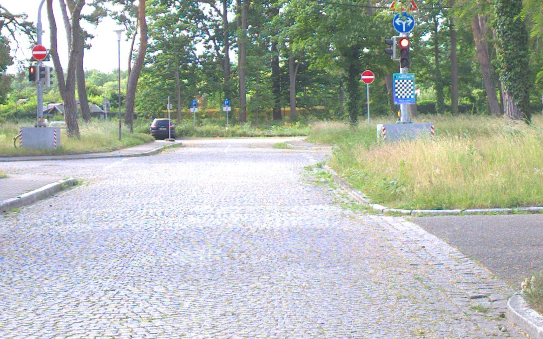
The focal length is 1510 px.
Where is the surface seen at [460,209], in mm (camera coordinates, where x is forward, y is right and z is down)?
(22882, 2863, 598)

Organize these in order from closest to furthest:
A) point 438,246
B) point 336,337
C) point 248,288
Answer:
1. point 336,337
2. point 248,288
3. point 438,246

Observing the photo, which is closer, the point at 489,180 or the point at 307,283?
the point at 307,283

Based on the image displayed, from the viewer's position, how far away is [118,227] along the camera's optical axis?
19770 millimetres

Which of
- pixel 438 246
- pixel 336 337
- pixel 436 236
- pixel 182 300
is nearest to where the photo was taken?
pixel 336 337

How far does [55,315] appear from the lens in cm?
1152

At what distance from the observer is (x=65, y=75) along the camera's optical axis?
194ft

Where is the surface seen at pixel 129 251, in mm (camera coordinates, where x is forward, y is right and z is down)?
(16334, -1541, 881)

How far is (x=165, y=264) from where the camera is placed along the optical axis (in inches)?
586

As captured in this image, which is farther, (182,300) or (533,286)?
(533,286)

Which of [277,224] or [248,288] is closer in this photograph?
[248,288]

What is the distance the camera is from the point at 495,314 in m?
11.8

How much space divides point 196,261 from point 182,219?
6.08 metres

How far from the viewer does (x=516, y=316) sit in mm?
11730

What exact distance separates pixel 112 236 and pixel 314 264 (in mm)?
4043

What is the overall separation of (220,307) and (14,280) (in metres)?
2.97

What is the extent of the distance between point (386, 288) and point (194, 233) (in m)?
5.81

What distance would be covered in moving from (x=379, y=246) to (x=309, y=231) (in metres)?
1.78

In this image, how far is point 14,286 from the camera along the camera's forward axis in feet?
44.2

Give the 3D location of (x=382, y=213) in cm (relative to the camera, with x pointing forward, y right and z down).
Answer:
(2354, 173, 68)

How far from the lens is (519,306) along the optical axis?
12133 millimetres

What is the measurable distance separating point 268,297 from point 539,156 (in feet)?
46.9

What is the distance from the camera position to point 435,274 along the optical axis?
14680mm
